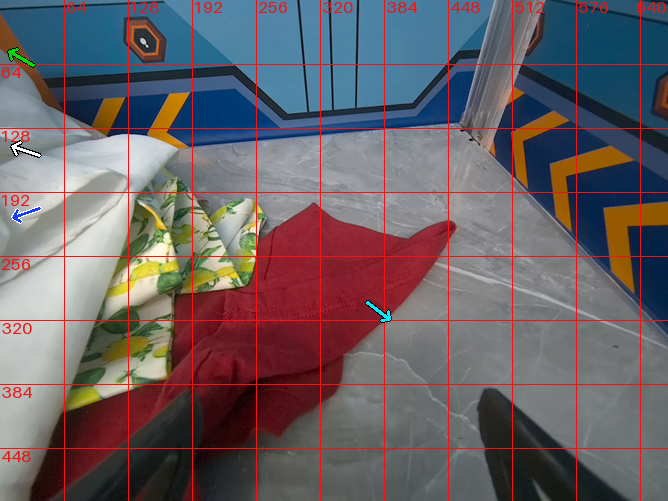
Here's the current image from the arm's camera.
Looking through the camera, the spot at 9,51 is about 32.9 cm away.
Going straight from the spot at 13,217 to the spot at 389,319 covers 21.8 cm.
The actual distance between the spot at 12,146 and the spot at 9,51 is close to 28.8 cm.
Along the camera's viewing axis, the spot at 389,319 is 20.9 cm out.
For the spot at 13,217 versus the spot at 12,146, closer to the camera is the spot at 13,217.
